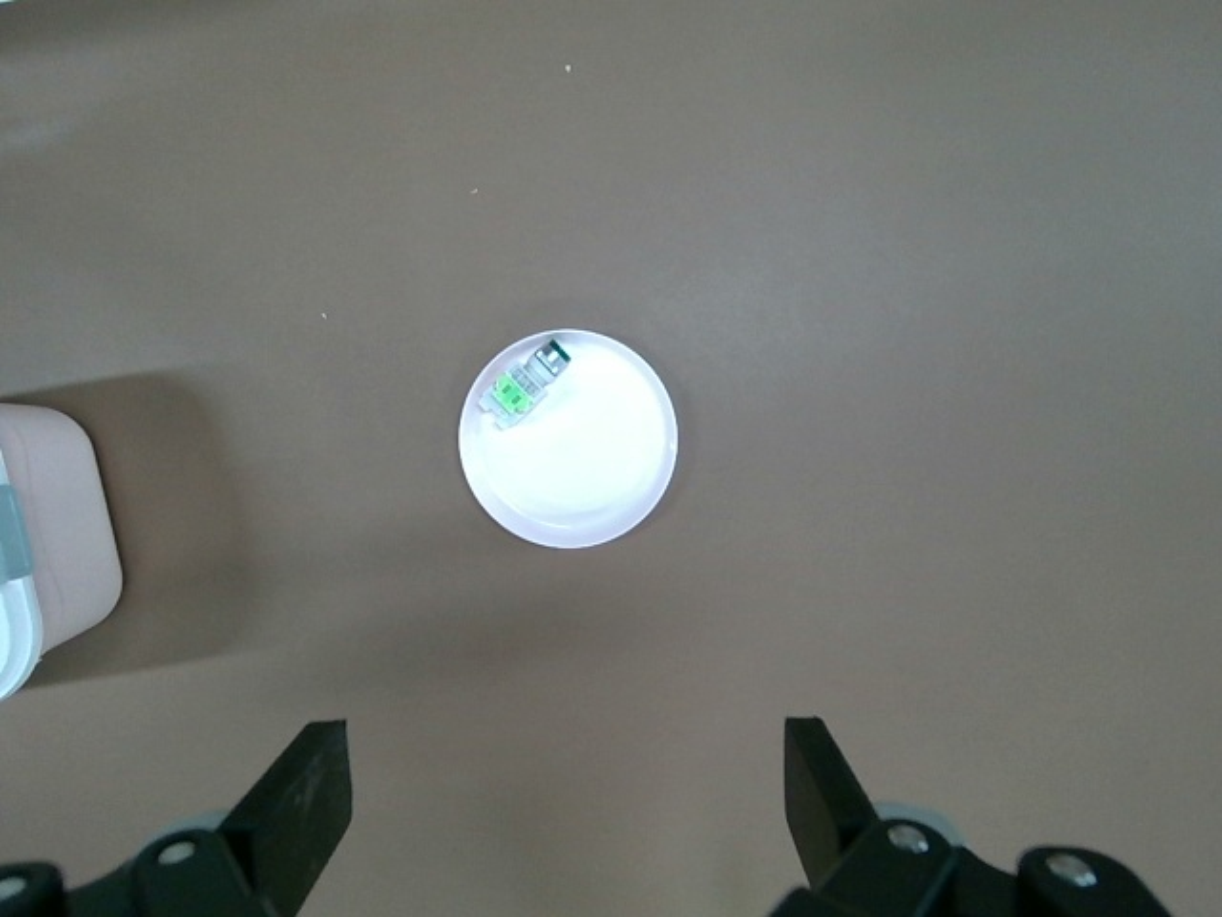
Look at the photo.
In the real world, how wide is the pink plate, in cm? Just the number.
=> 18.5
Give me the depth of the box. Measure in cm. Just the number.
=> 54.5
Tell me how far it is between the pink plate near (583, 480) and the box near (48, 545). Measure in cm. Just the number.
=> 40.9
